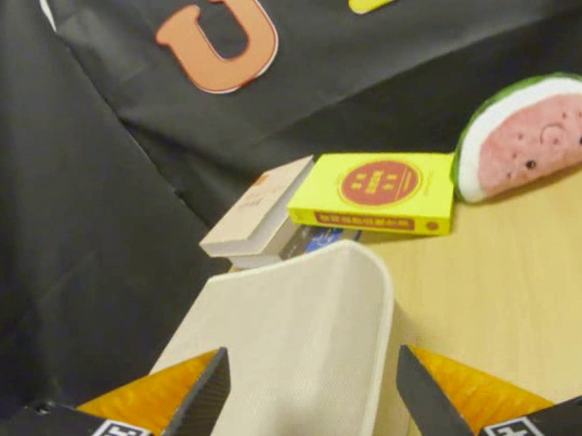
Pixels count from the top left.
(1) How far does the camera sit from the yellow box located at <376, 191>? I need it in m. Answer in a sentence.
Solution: The distance from the camera to the yellow box located at <376, 191> is 0.549 m.
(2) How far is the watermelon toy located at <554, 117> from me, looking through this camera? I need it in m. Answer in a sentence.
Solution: Relative to the camera, the watermelon toy located at <554, 117> sits at a depth of 0.401 m.
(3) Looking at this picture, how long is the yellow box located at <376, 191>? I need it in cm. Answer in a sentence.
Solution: The longest measurement of the yellow box located at <376, 191> is around 26.3 cm.
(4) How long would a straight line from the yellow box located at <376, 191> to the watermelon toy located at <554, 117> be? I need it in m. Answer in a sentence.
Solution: The yellow box located at <376, 191> and the watermelon toy located at <554, 117> sit about 0.307 m from each other.
